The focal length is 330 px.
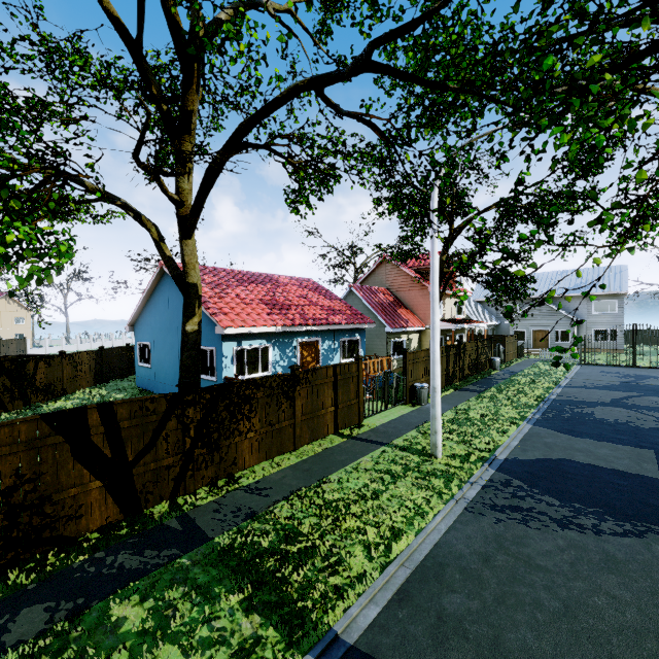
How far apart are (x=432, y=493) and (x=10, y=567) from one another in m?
8.05

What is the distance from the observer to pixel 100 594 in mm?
4926

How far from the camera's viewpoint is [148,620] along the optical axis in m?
4.51

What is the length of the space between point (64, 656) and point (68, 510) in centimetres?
257

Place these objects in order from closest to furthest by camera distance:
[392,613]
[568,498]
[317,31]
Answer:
[392,613]
[568,498]
[317,31]

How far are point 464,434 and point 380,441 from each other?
318 cm

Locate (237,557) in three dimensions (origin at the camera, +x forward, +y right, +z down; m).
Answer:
(5.64, -1.58, 3.91)

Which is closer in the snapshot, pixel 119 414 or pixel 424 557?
pixel 424 557

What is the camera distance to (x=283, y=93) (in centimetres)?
608

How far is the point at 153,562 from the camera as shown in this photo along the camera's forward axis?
18.2ft

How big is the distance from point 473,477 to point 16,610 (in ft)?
29.6

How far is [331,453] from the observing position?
9969 mm

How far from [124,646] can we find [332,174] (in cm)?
1043

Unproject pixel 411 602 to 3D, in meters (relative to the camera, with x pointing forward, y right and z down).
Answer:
(4.83, 1.20, 4.01)

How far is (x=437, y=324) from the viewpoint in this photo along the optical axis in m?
9.52

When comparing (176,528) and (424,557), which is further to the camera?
(176,528)

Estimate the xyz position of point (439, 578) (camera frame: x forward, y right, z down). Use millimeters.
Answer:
(5277, 1756, 3983)

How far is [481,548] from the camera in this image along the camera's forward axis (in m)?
5.93

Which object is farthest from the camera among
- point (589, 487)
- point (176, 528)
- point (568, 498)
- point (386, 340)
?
point (386, 340)

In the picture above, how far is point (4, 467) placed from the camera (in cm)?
538

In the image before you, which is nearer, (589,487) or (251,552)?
(251,552)

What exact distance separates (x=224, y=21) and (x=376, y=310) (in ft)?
64.0

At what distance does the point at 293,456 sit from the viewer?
32.0 ft
